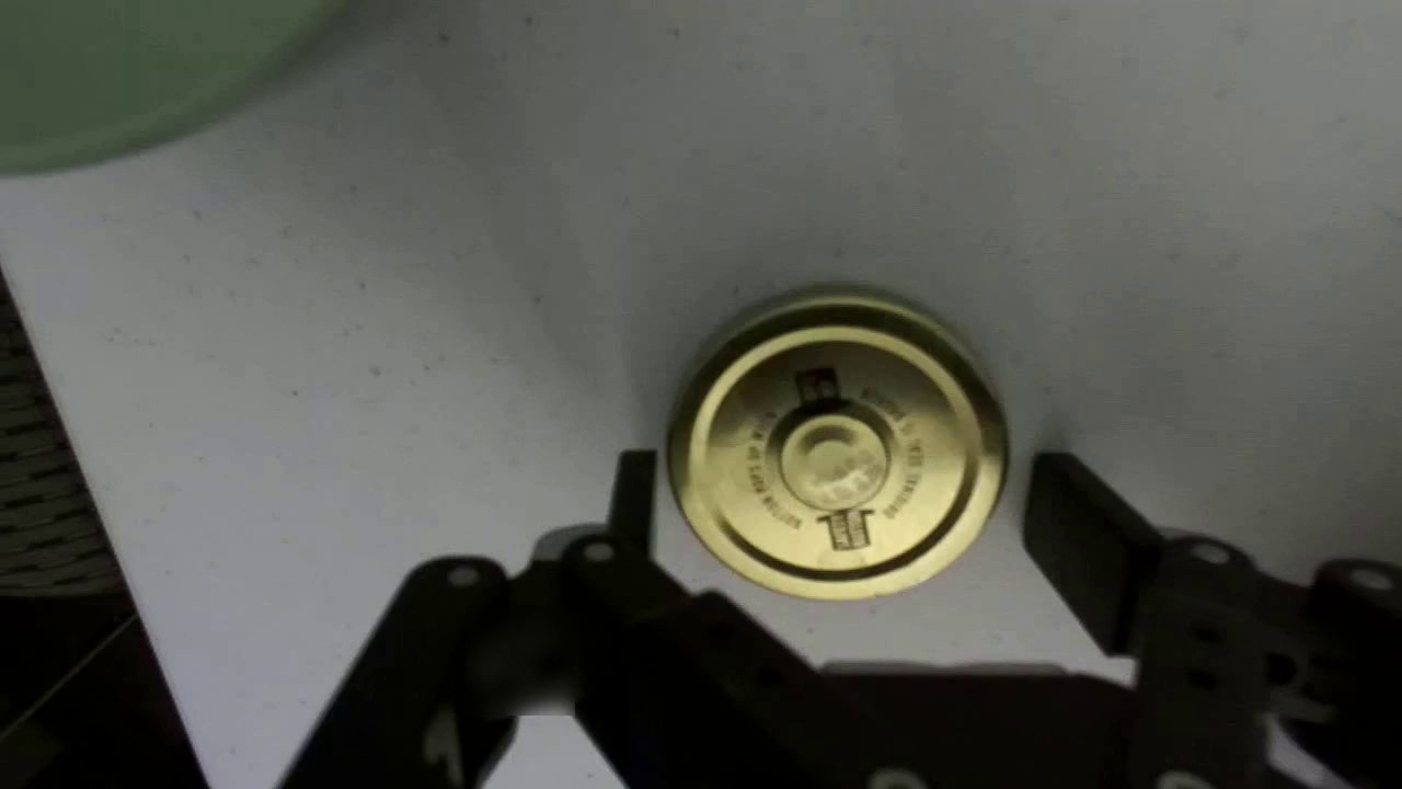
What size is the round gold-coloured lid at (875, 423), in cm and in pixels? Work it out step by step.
True size ≈ 6.3 cm
Edge pixels: (702, 539), (969, 361)
Size in pixels = √((969 − 702)² + (539 − 361)²) = 321 px
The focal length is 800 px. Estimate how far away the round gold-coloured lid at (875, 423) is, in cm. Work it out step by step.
Depth = focal length × true size ÷ size in pixels = 800 × 6.3 ÷ 321 = 15.7 cm
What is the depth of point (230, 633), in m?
0.204
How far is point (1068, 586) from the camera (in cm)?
14.7
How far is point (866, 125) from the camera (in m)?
0.143
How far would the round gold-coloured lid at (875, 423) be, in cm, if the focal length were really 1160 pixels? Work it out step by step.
Depth = focal length × true size ÷ size in pixels = 1160 × 6.3 ÷ 321 = 22.8 cm
